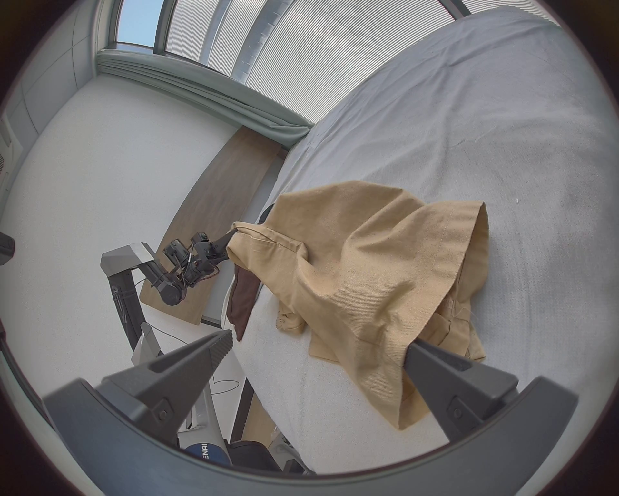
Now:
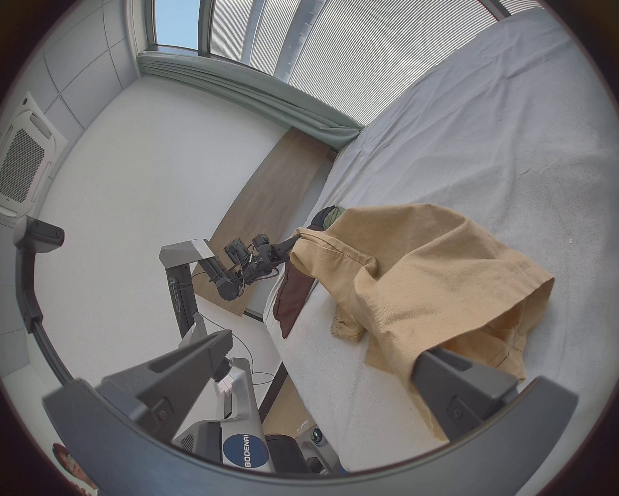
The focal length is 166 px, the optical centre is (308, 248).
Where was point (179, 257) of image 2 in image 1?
[119, 264]
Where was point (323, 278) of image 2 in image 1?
[257, 270]
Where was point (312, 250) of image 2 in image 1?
[247, 242]
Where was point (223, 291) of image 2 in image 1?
[165, 296]
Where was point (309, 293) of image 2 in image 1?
[259, 291]
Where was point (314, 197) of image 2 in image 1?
[265, 196]
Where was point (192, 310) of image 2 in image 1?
[139, 319]
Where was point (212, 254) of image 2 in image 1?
[151, 257]
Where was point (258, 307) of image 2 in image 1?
[214, 313]
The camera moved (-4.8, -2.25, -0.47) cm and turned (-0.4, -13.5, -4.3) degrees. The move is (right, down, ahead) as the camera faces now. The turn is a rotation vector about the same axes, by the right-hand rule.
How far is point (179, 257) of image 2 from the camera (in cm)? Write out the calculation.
In image 1: (119, 264)
Lens distortion: too large to triangulate
Estimated depth ≈ 37.0 cm
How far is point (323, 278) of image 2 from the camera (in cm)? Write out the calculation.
In image 1: (257, 270)
Lens distortion: small
Corrected for the turn = (257, 270) rotated by (0.4, 13.5, 4.3) degrees = (296, 266)
Parallax in x = 296 − 323 = -27 px
Pixels from centre = 296 − 308 = -12 px
Depth = (focal length × move right − pixels from centre × move ahead) ÷ parallax = (166 × (-4.8) − (-12) × (-0.47)) ÷ (-27) = (-796.8 − 5.64) ÷ (-27) = -802.44 ÷ (-27) = 29.7 cm
